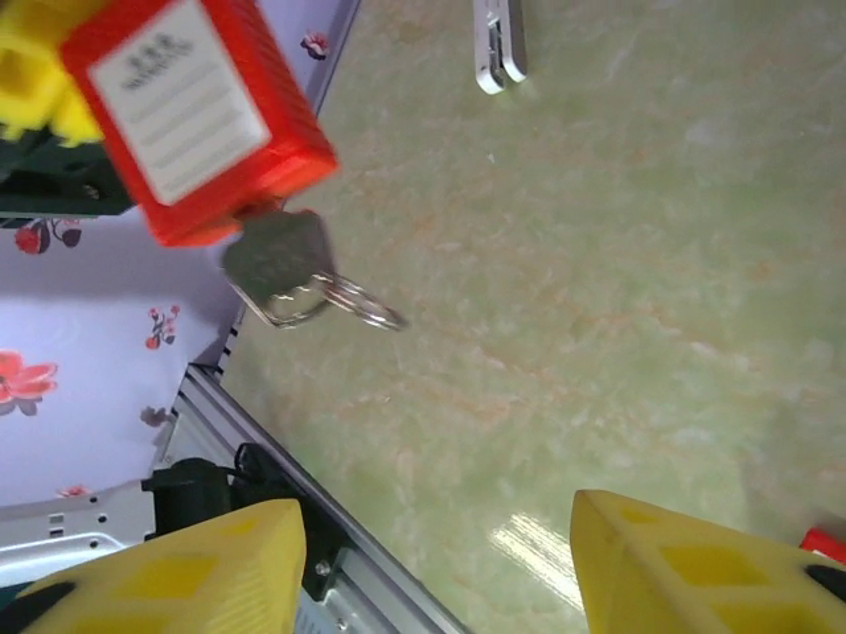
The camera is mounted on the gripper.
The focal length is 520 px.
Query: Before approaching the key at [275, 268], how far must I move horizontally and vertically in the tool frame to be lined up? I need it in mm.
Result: Left: 33 millimeters, up: 36 millimeters.
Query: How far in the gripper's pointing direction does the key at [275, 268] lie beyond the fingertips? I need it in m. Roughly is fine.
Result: 0.03 meters.
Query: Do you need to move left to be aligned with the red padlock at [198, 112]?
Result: Yes.
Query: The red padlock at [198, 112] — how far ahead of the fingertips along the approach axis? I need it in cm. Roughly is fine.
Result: 4 centimeters.
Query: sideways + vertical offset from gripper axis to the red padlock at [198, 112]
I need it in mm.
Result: Left: 45 millimeters, up: 67 millimeters.
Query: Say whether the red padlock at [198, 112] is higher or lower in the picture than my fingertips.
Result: Higher.
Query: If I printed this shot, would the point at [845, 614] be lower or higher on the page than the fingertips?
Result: Lower.
